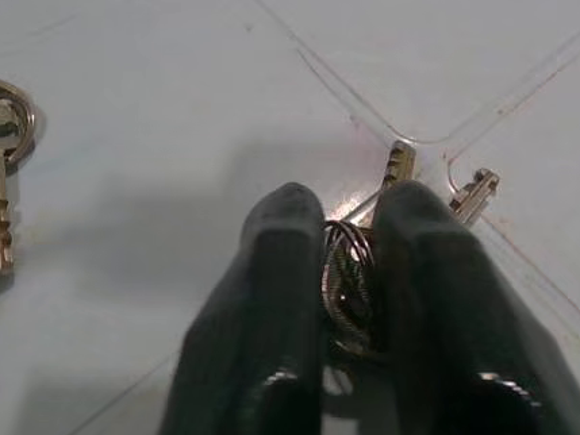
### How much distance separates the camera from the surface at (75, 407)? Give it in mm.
About 100mm.

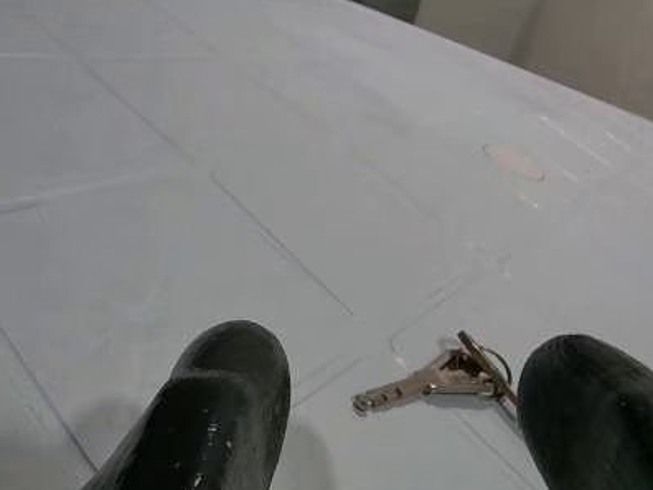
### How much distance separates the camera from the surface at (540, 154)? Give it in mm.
About 538mm.

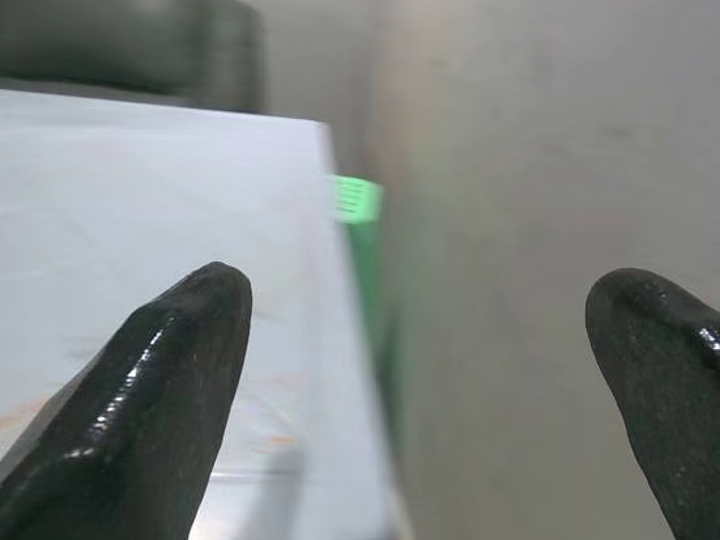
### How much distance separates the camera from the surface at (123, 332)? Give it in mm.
About 71mm.

